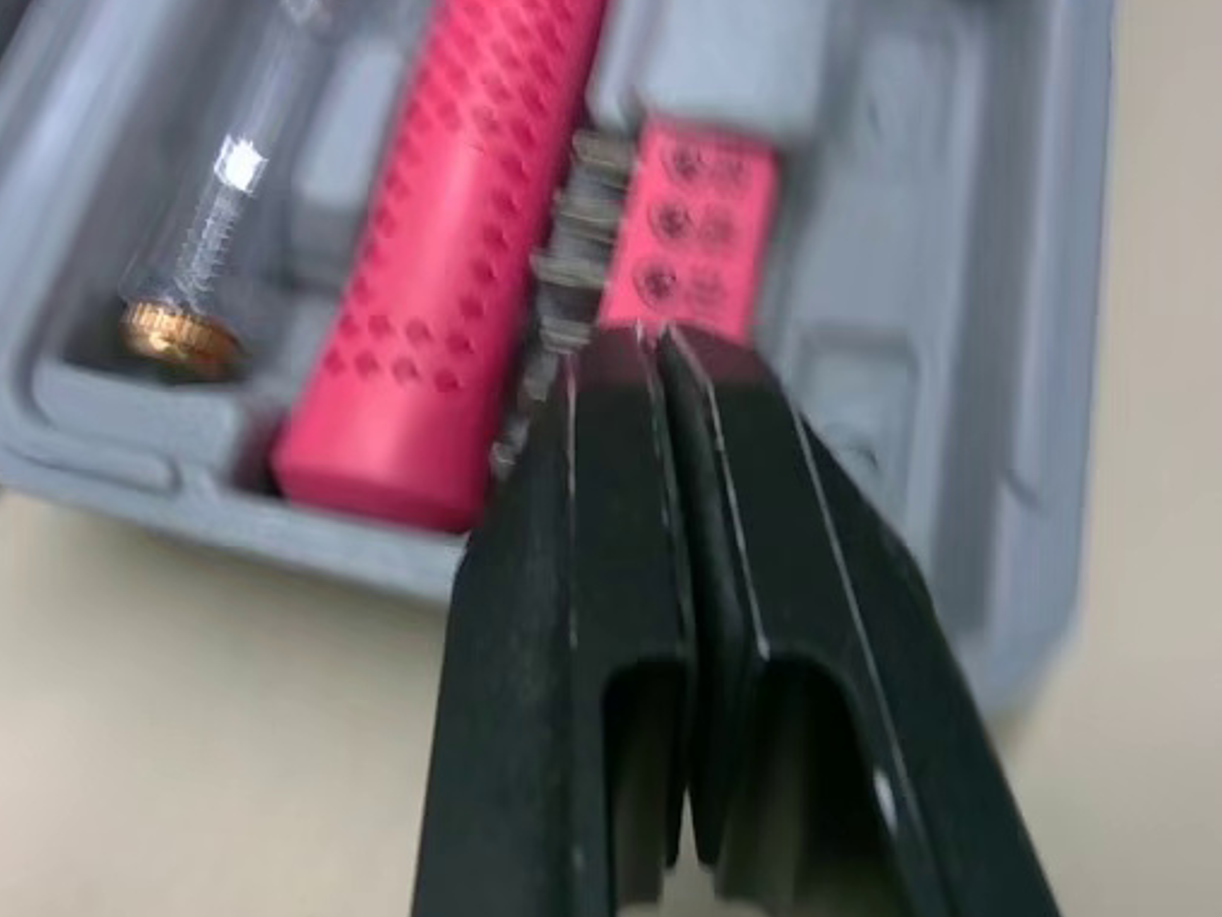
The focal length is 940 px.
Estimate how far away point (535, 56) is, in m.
0.11
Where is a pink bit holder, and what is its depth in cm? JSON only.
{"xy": [698, 225], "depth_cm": 10.7}
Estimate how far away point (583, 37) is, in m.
0.12
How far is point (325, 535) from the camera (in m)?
0.10
